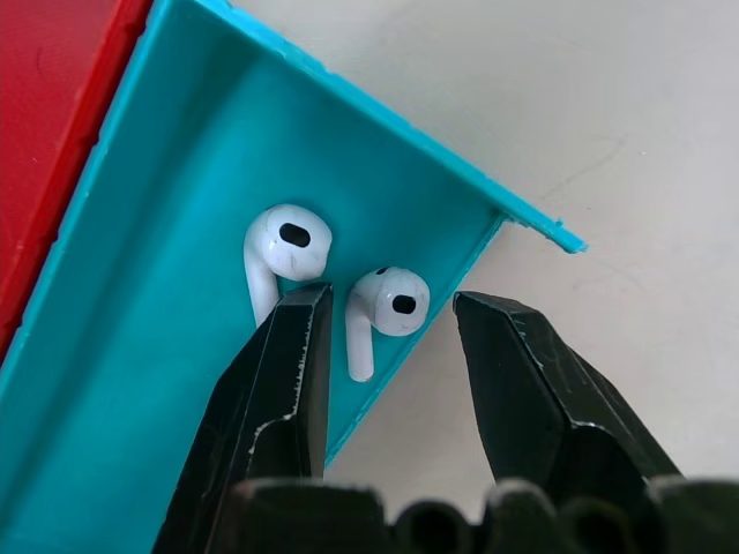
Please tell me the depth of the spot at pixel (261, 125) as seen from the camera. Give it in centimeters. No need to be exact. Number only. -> 9
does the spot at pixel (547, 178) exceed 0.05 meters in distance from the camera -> Yes.
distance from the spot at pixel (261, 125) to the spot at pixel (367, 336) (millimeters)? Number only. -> 53
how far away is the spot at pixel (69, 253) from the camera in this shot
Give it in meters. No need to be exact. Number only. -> 0.08
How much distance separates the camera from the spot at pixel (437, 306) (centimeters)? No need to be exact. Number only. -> 11
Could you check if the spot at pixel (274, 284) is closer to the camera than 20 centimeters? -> Yes.
